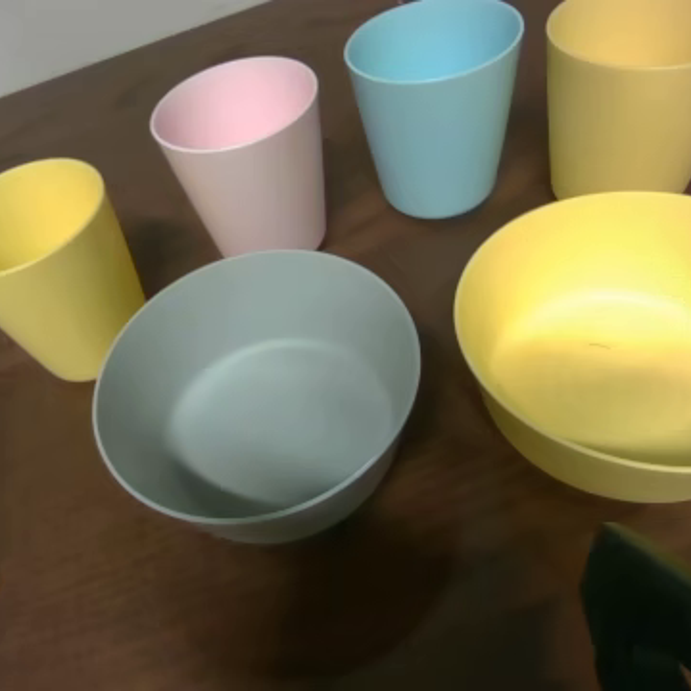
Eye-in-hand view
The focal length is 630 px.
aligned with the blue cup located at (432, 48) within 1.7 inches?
Nope

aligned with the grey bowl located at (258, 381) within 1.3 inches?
Nope

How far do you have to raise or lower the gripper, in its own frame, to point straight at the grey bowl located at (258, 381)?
2.3 inches down

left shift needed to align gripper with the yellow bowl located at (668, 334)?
Nope

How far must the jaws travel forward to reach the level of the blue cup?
10.3 inches

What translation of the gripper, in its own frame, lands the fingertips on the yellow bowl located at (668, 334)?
6.0 inches to the right, 1.1 inches down, 6.0 inches forward

